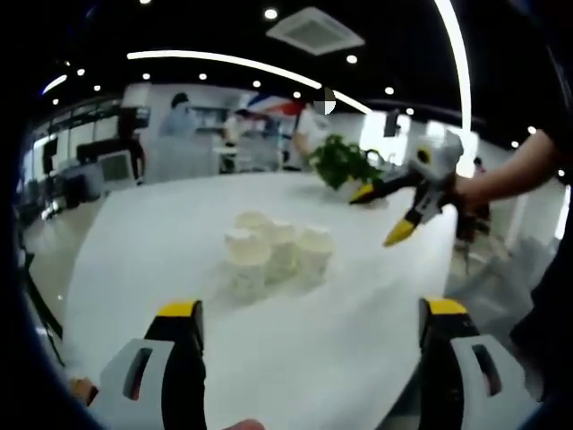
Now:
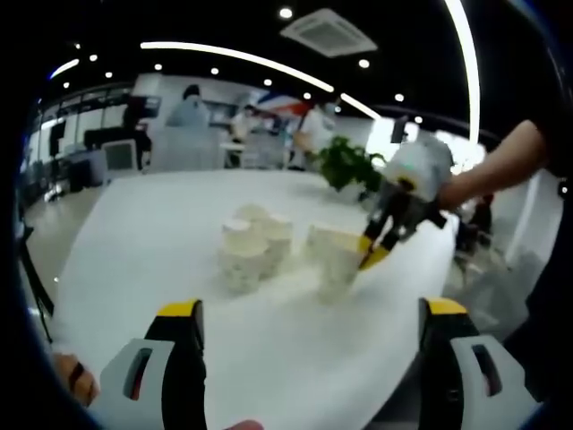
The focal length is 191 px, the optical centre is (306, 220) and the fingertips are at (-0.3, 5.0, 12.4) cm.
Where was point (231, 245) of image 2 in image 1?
[235, 255]
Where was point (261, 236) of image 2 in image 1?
[264, 242]
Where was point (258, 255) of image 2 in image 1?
[262, 262]
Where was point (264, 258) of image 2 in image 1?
[268, 263]
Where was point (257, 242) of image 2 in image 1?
[260, 249]
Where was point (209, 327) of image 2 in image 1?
[211, 332]
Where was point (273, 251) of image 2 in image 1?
[276, 255]
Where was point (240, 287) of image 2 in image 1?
[246, 295]
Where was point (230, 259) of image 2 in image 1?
[234, 268]
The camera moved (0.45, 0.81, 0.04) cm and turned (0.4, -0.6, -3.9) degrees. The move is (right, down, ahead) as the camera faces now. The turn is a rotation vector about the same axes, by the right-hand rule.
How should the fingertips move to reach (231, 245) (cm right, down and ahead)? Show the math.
Same point in image 1: (235, 255)
Lens distortion: small
With the camera's turn undone = (235, 255) rotated by (-0.4, 0.6, 3.9) degrees = (235, 251)
Parallax in y = 251 - 245 = 6 px, too small to triangulate
Depth ≈ 27.2 cm
Right of the camera ≈ -11.2 cm
Down from the camera ≈ 3.9 cm
From the fingertips = (right, down, depth) - fingertips = (-11.2, 3.9, 27.2) - (-0.3, 5.0, 12.4) = (-10.9, -1.1, 14.8) cm
If I closed now, would that point be between the fingertips? no
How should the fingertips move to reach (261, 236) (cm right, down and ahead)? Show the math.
Same point in image 1: (264, 242)
Lens distortion: small
With the camera's turn undone = (264, 242) rotated by (-0.4, 0.6, 3.9) degrees = (265, 240)
Parallax in x = 265 - 261 = 4 px, too small to triangulate
Depth ≈ 30.3 cm
Right of the camera = (x - centre x) * depth / focal length = (261 - 306) * 30.3 / 191 = -7.1 cm
Down from the camera = (y - centre y) * depth / focal length = (236 - 220) * 30.3 / 191 = 2.5 cm
From the fingertips = (right, down, depth) - fingertips = (-7.1, 2.5, 30.3) - (-0.3, 5.0, 12.4) = (-6.8, -2.5, 17.9) cm
If I closed now, would that point be between the fingertips? no
